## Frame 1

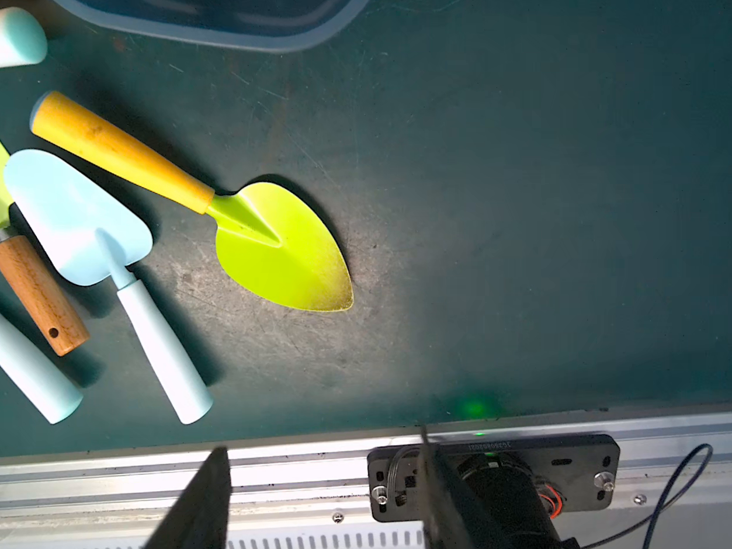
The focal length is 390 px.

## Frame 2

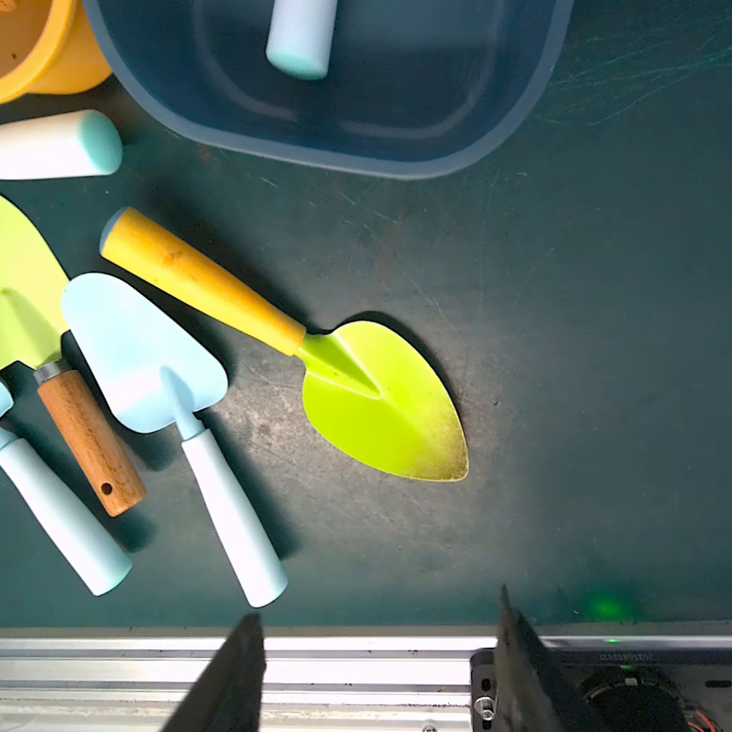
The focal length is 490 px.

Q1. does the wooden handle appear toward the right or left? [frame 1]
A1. left

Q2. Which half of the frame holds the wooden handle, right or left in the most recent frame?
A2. left

